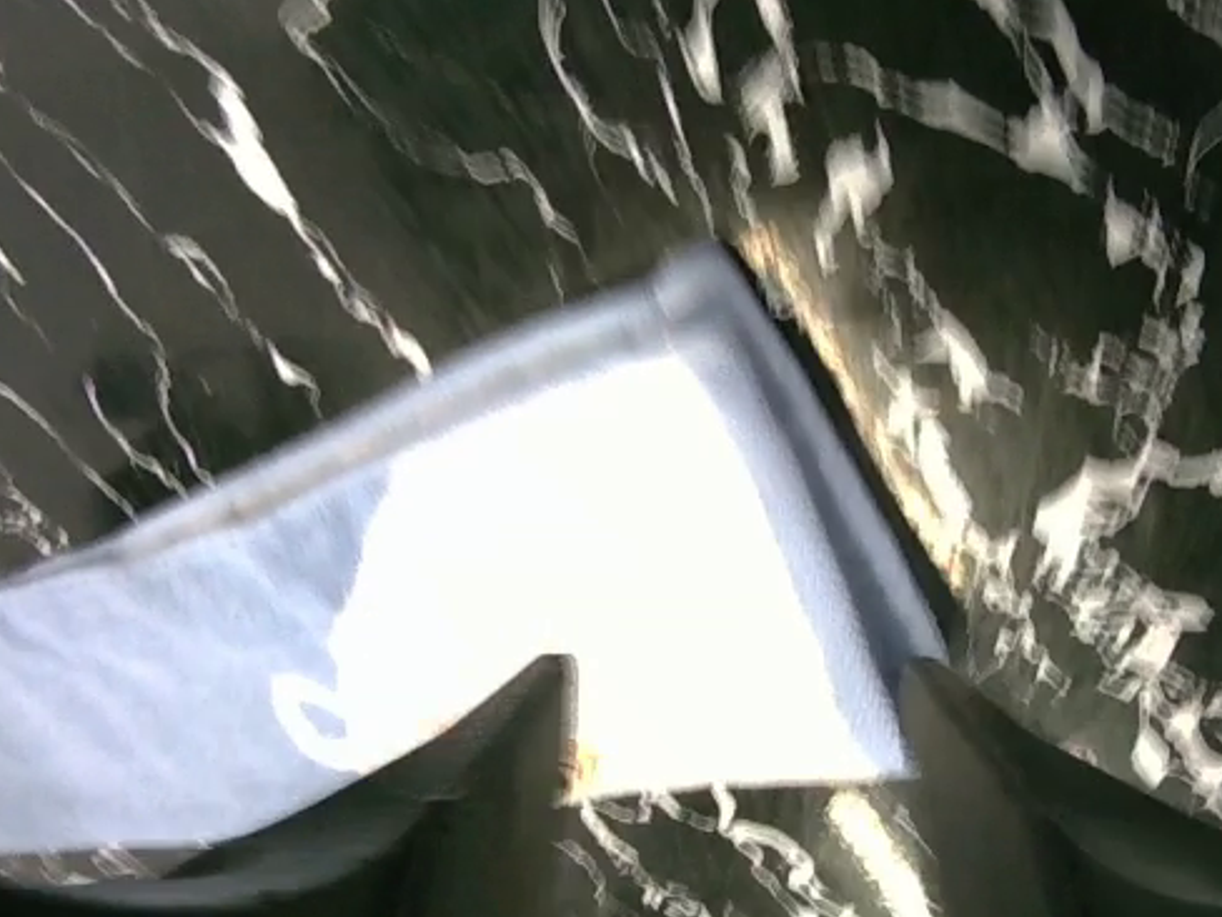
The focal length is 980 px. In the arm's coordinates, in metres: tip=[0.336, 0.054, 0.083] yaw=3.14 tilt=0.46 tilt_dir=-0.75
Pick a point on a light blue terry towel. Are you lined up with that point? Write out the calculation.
Light blue terry towel: pixel (624, 489)
Where the gripper would land: (862, 462)
Error right in the image ≈ -0.056 m
Error up in the image ≈ -0.016 m
Image right, in the arm's axes = (cos(yaw), sin(yaw)) = (cos(3.14), sin(3.14)) = (-1.000, 0.002)
Image up, in the arm's axes = (-sin(yaw), cos(yaw)) = (-0.002, -1.000)
Move = error right * image right + error up * image up = -0.056 * (-1.000, 0.002) + (-0.016) * (-0.002, -1.000) = (0.056, 0.016) m
New position = tip + move = (0.336, 0.054) + (0.056, 0.016) = (0.392, 0.070) m
Length of the move = sqrt(0.056^2 + 0.016^2) = 0.058 m
Lined up (within 0.02 m)? 0.058 >= 0.02, so no
